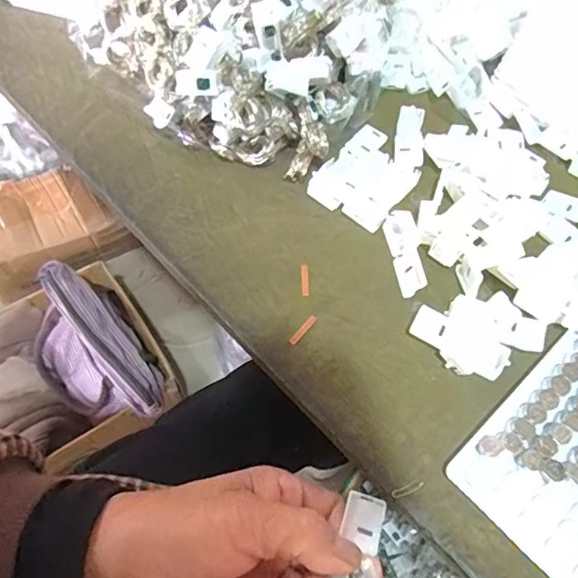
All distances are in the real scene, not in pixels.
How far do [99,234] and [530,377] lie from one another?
89.8 cm

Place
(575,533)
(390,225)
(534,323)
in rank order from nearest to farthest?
(575,533), (534,323), (390,225)

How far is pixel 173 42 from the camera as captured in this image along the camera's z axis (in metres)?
0.358

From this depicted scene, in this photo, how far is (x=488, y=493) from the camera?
264mm

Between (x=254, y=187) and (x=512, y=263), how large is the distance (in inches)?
6.85

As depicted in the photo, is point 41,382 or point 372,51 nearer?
point 372,51

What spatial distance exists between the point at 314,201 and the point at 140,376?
0.545 m

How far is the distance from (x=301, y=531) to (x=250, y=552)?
2.4cm

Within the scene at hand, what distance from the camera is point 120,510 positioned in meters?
0.234

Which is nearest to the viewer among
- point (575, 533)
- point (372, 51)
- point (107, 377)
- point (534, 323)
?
point (575, 533)

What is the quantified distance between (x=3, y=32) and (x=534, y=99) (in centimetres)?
43.7

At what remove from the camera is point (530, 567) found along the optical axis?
0.820 feet

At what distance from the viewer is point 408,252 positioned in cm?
32.9

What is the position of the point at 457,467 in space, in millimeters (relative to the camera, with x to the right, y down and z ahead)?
(86, 91, 268)

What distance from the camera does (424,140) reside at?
0.370 meters

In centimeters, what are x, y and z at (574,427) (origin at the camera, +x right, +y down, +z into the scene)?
(15.1, 7.3, 27.7)

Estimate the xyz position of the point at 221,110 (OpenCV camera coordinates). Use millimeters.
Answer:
(-43, -113, 332)

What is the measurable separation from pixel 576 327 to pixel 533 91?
0.195 meters

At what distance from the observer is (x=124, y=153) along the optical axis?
0.377 m

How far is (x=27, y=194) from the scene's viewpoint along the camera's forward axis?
3.061 feet

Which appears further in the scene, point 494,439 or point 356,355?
point 356,355

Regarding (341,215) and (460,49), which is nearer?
(341,215)

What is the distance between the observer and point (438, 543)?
256 mm
